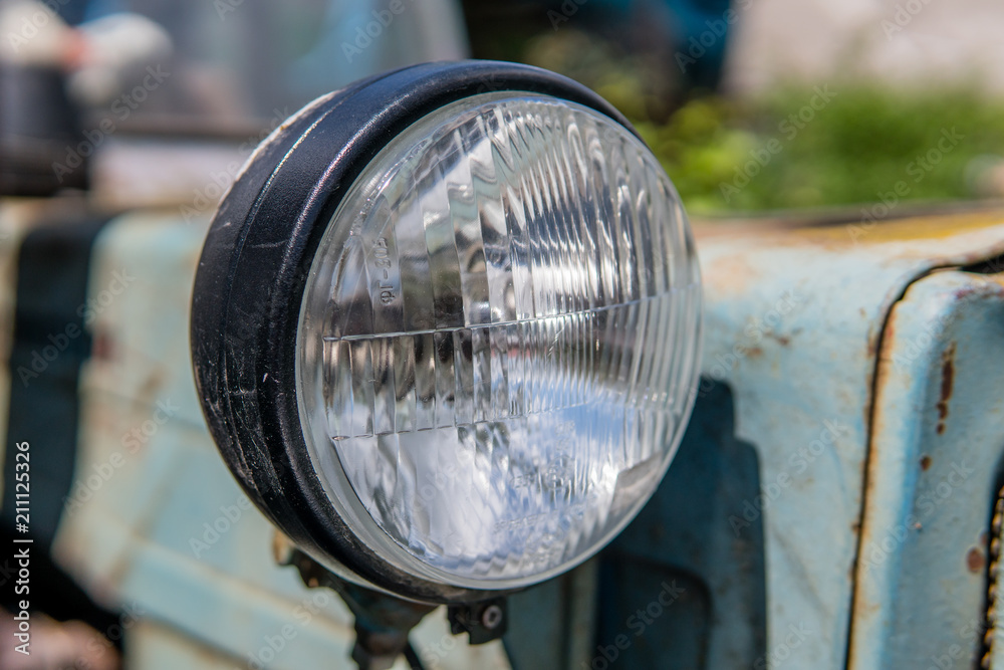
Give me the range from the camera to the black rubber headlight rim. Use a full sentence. In camera coordinates, the black rubber headlight rim has a depth of 16.9 inches.
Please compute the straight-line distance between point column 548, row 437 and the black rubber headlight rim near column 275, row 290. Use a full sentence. A straight line from point column 548, row 437 to the black rubber headlight rim near column 275, row 290 would be 4.2 inches long.
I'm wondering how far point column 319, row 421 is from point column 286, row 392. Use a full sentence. The vector from point column 286, row 392 to point column 319, row 421 has a length of 0.6 inches.
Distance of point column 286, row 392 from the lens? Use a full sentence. From the viewpoint of this photo, point column 286, row 392 is 17.0 inches away.
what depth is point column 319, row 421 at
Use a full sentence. From the lens, point column 319, row 421 is about 17.3 inches away.
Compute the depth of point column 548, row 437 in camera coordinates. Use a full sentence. Looking through the camera, point column 548, row 437 is about 18.3 inches away.
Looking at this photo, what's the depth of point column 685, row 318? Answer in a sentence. The distance between the camera and point column 685, row 318 comes out to 19.6 inches.
